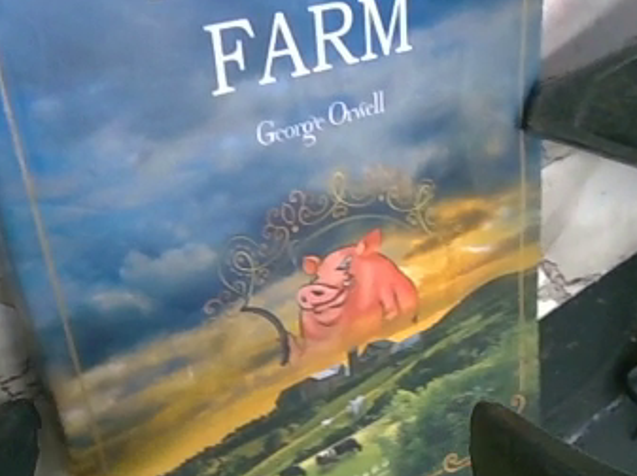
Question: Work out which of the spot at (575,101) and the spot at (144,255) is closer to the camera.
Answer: the spot at (144,255)

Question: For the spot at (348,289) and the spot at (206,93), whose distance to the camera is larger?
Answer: the spot at (348,289)

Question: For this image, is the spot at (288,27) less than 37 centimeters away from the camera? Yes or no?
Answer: yes

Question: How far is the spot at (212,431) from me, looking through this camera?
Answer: roughly 16.6 centimeters

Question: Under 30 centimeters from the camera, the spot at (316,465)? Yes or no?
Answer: yes

